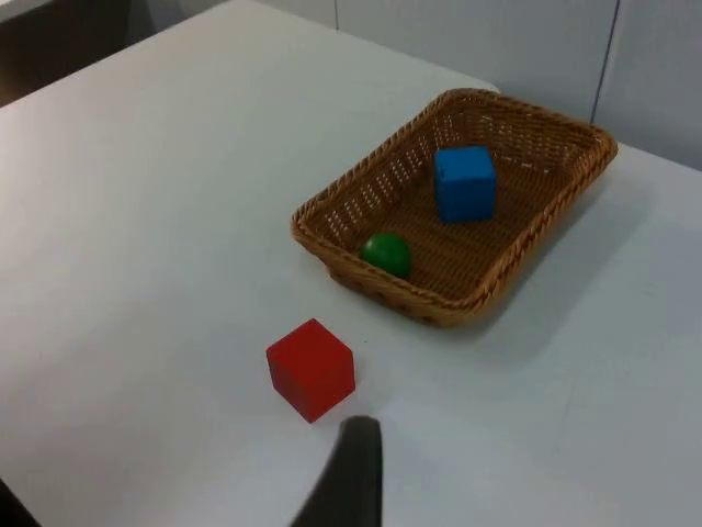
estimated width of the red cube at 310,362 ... 6.4 centimetres
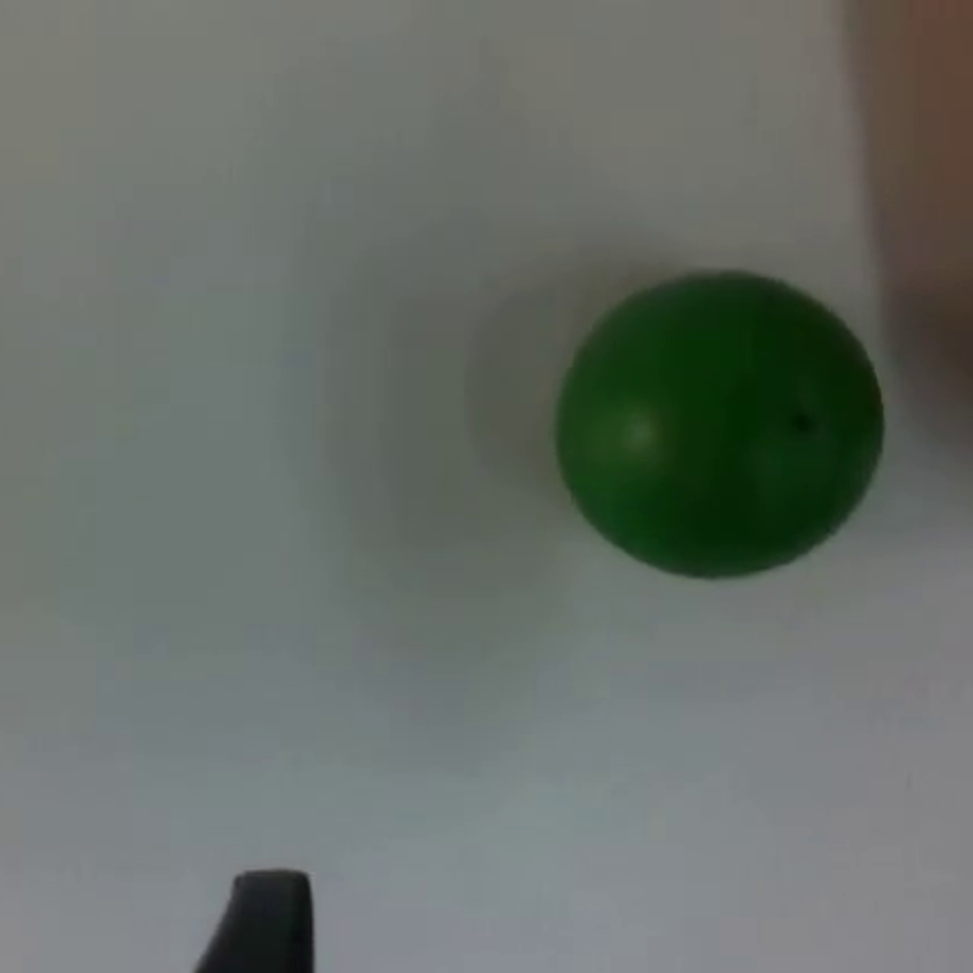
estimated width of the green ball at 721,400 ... 4.2 centimetres
